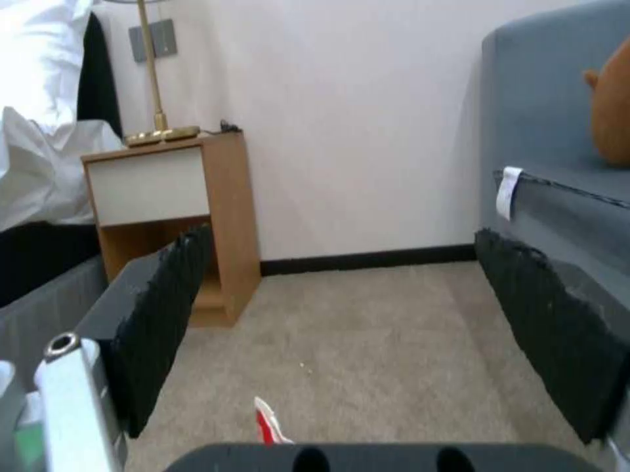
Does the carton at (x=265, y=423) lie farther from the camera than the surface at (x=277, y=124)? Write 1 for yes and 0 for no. 0
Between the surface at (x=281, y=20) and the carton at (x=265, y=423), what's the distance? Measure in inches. 38.5 inches
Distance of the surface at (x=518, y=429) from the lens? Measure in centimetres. 57.5 centimetres
